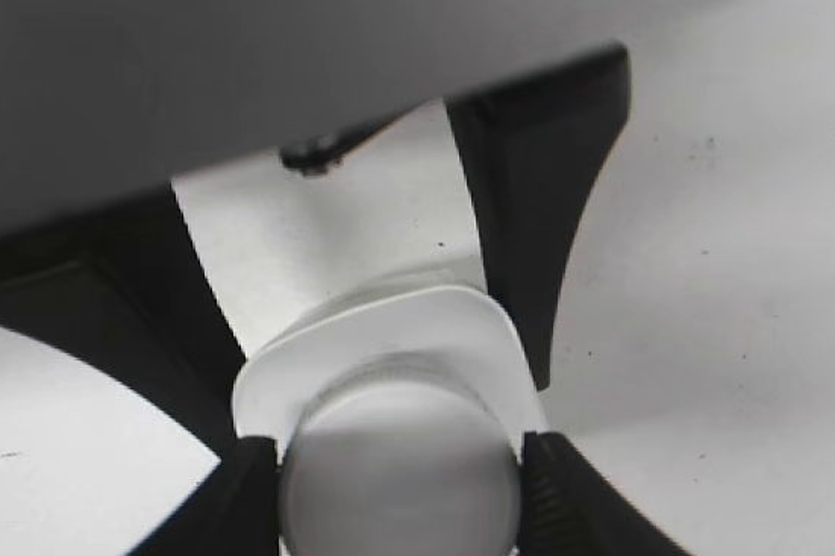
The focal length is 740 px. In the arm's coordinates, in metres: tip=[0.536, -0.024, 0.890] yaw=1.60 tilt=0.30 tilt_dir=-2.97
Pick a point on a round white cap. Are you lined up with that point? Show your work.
Round white cap: pixel (399, 494)
Where the gripper would land: (402, 491)
Gap right in the image ≈ 0.000 m
Gap up in the image ≈ 0.000 m
Image right, in the arm's axes = (cos(yaw), sin(yaw)) = (cos(1.60), sin(1.60)) = (-0.029, 1.000)
Image up, in the arm's axes = (-sin(yaw), cos(yaw)) = (-1.000, -0.029)
Move = gap right × image right + gap up × image up = 0.000 × (-0.029, 1.000) + 0.000 × (-1.000, -0.029) = (0.000, 0.000) m
Goal = tip + move = (0.536, -0.024) + (0.000, 0.000) = (0.536, -0.024) m
Length of the move = √(0.000² + 0.000²) = 0.000 m
Lined up (within 0.02 m)? 0.000 < 0.02, so yes
